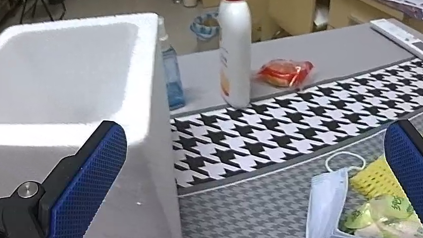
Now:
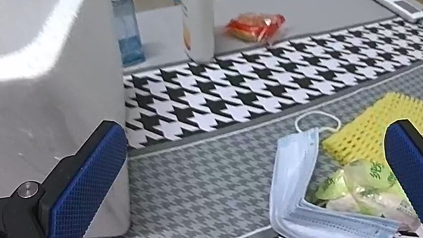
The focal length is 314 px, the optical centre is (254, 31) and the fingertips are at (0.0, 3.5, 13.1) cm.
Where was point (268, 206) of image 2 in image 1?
[304, 235]
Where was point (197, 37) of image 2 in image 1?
[235, 86]
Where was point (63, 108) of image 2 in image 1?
[150, 166]
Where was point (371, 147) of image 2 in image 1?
[392, 183]
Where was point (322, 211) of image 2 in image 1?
out of view
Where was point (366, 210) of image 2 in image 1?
[388, 236]
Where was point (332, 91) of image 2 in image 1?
[357, 133]
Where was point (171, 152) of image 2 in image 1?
[216, 190]
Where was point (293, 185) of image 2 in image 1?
[327, 218]
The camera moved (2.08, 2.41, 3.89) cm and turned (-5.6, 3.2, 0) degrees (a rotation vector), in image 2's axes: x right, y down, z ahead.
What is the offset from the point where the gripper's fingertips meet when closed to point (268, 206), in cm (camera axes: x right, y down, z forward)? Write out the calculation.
In image 1: (304, 235)
Lens distortion: too large to triangulate
Estimated depth ~ 22.2 cm
Right of the camera ~ 1.1 cm
Down from the camera ~ 14.0 cm
From the fingertips = (right, down, depth) - fingertips = (1.1, 14.0, 22.2) - (0.0, 3.5, 13.1) = (1.1, 10.5, 9.1) cm
Between the fingers? no
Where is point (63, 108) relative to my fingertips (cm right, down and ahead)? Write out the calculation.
In image 1: (150, 166)
Lens distortion: too large to triangulate
Estimated depth ~ 11.9 cm
Right of the camera ~ -8.6 cm
Down from the camera ~ 3.5 cm
From the fingertips = (right, down, depth) - fingertips = (-8.6, 3.5, 11.9) - (0.0, 3.5, 13.1) = (-8.6, 0.0, -1.2) cm
Between the fingers? no
